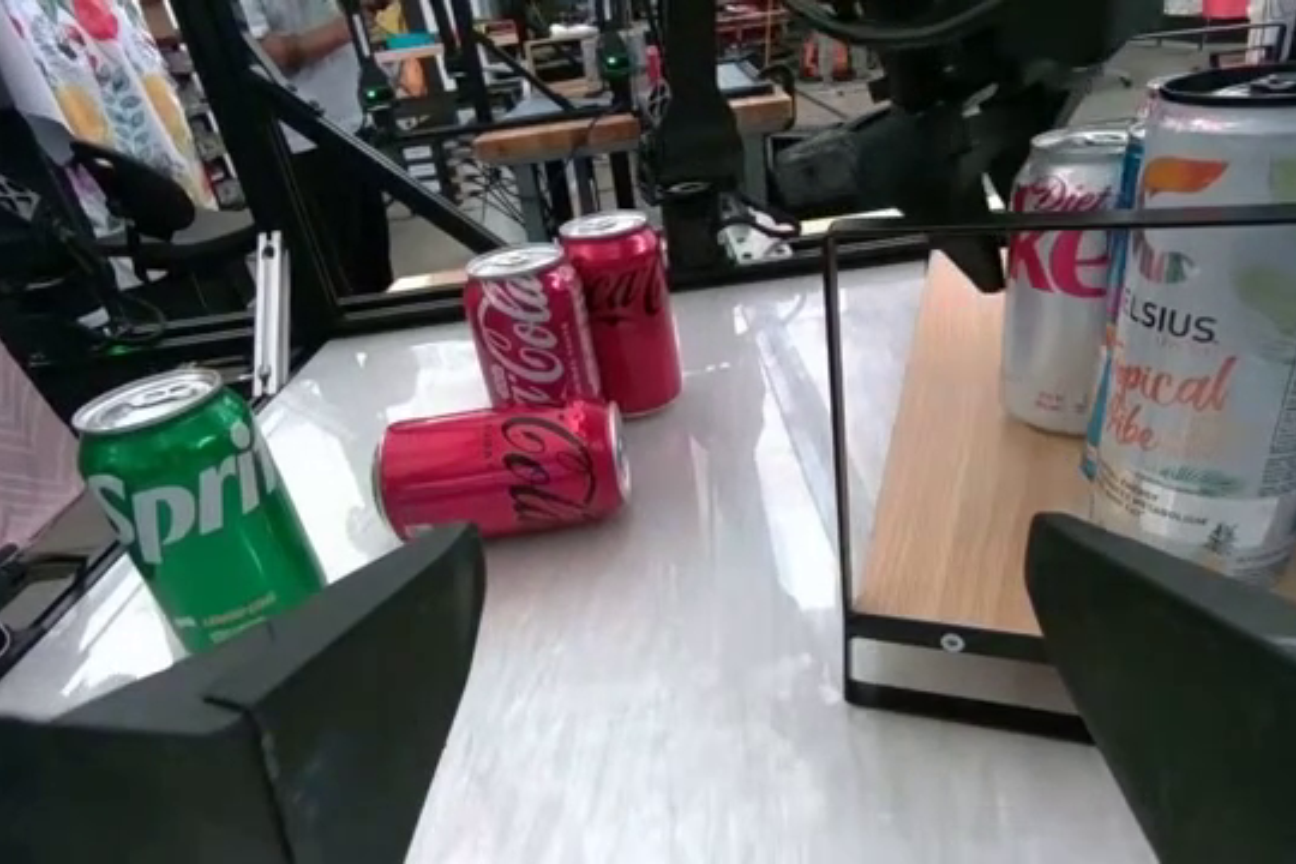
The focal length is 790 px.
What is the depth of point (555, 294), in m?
0.417
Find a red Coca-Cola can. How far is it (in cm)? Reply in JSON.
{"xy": [613, 243], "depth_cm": 45.4}
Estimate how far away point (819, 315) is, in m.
0.627
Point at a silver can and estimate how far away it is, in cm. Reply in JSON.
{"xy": [1246, 298], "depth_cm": 19.8}
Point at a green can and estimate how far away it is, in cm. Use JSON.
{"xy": [186, 483], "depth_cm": 30.9}
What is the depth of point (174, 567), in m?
0.320
